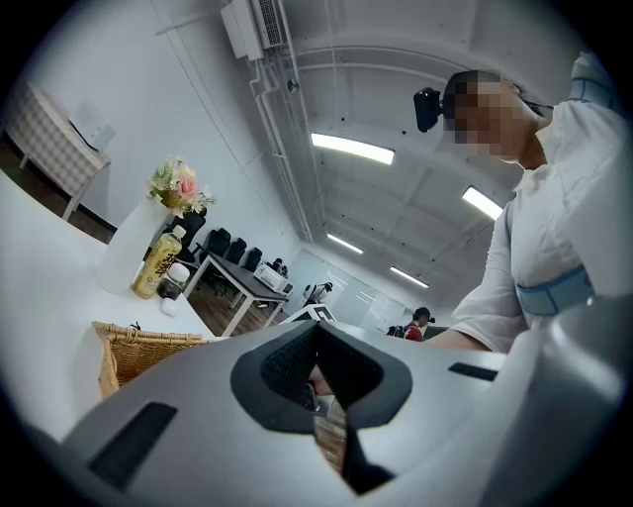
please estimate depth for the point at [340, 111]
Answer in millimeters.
1944
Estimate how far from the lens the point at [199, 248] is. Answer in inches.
73.9
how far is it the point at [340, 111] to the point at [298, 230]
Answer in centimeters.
393.2
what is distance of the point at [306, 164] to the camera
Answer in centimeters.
345.5
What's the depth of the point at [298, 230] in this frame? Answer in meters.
5.387
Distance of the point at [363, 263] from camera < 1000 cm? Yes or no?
yes
